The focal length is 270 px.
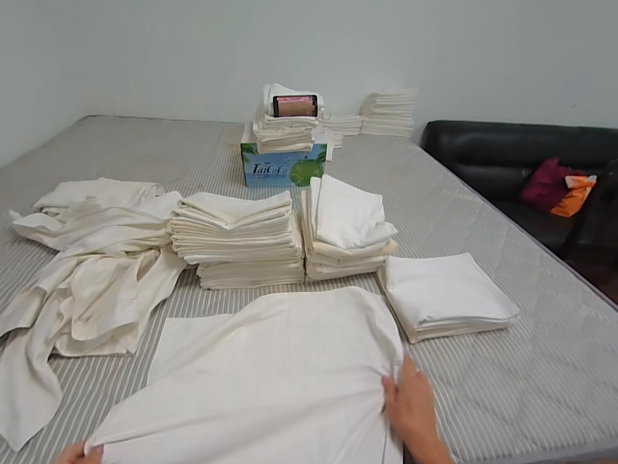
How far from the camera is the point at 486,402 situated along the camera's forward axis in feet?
1.685

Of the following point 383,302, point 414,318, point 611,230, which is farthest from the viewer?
point 611,230

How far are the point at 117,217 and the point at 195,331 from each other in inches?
14.19

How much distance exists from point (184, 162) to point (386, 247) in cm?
100.7

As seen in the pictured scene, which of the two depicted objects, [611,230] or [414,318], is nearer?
[414,318]

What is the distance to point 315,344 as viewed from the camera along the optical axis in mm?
586

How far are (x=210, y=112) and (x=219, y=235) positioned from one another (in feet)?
4.719

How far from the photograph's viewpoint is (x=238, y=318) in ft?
1.980

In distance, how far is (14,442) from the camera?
40.8 cm

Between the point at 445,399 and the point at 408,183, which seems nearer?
the point at 445,399

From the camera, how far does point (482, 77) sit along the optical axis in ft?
5.205

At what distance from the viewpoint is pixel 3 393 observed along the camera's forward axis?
43.5 cm

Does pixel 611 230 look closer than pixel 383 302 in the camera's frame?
No

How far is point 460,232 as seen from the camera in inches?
35.47

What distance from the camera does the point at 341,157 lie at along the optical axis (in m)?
1.386

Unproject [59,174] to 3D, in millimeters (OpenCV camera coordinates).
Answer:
(-934, -215, 1016)

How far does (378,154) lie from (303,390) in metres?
1.216

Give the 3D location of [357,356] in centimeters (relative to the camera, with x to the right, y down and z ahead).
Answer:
(10.0, 25.8, 56.1)

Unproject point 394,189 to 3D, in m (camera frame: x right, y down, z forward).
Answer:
(0.368, -0.185, 1.171)

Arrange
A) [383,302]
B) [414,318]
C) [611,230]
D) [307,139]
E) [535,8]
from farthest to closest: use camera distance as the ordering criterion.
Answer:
[535,8] > [611,230] > [307,139] > [383,302] > [414,318]

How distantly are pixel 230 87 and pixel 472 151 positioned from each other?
1.579 metres

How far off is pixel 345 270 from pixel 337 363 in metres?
0.226

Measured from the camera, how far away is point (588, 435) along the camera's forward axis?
48.4 cm
